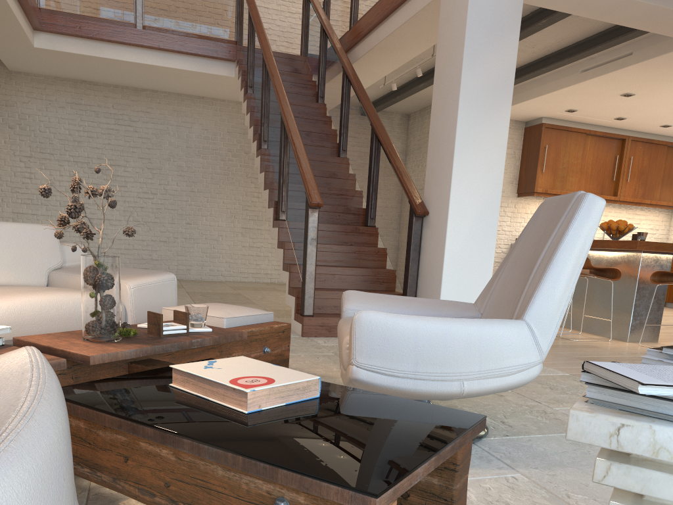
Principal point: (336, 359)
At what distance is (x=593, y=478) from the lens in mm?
1013

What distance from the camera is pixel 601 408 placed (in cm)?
98

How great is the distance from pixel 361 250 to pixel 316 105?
2832 millimetres

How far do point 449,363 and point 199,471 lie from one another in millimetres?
1032

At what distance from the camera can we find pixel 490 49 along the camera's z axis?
4.18 metres

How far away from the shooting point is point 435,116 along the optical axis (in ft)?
14.9

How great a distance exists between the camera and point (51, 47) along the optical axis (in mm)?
7054

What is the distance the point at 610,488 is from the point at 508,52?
3.57 meters

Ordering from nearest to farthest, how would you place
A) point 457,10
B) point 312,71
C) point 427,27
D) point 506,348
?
1. point 506,348
2. point 457,10
3. point 427,27
4. point 312,71

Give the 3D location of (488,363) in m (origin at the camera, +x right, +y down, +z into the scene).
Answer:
(0.53, 0.02, 2.00)

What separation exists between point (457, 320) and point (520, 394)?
4.43ft

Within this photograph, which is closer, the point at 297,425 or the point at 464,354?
the point at 297,425

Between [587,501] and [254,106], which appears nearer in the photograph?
[587,501]

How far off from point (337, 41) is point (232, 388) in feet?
21.3

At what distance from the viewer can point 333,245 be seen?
17.2ft

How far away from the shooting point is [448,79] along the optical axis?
4330 millimetres

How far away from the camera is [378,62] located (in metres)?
6.78

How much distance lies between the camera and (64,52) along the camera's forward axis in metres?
7.15

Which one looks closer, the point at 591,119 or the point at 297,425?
the point at 297,425

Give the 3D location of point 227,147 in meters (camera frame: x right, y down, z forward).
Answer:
(-1.77, -3.42, 9.25)

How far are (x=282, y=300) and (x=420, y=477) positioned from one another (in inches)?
243

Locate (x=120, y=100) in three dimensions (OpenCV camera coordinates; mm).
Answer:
(-3255, -3904, 8638)

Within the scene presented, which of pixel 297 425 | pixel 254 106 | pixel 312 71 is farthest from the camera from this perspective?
pixel 312 71
